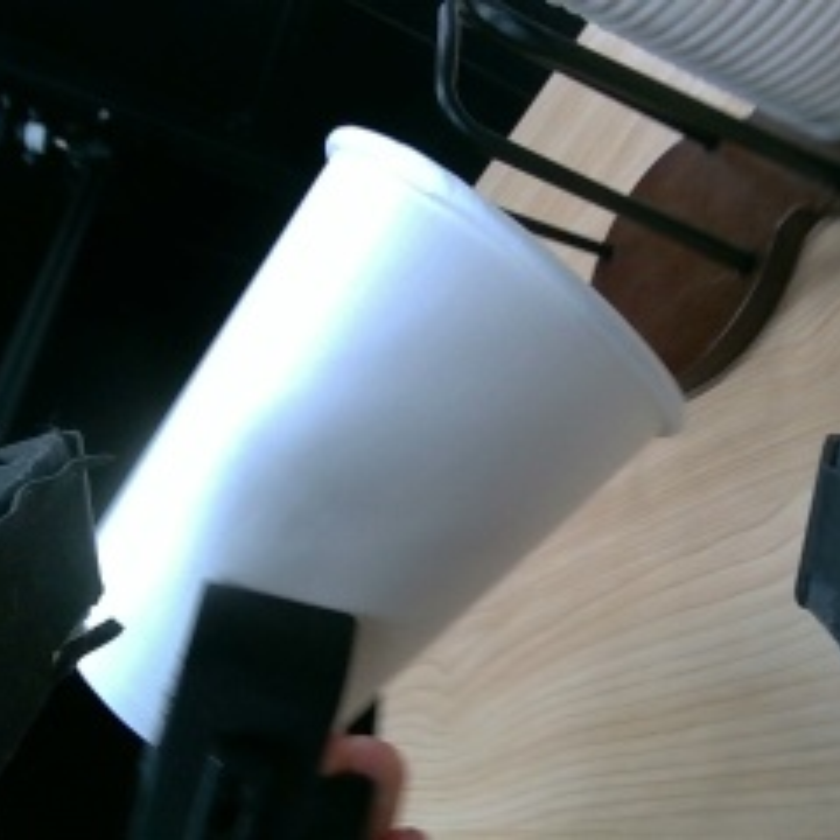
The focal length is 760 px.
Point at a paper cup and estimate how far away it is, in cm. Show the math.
Location: (428, 393)
Edge pixels: (94, 689), (537, 246)
Apparent size = sqrt((537 - 94)^2 + (689 - 246)^2) = 626 px
True size ≈ 9.1 cm
Depth = focal length * true size / apparent size = 760 * 9.1 / 626 = 11.0 cm
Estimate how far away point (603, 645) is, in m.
0.282
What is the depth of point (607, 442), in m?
0.114
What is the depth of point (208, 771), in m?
0.100
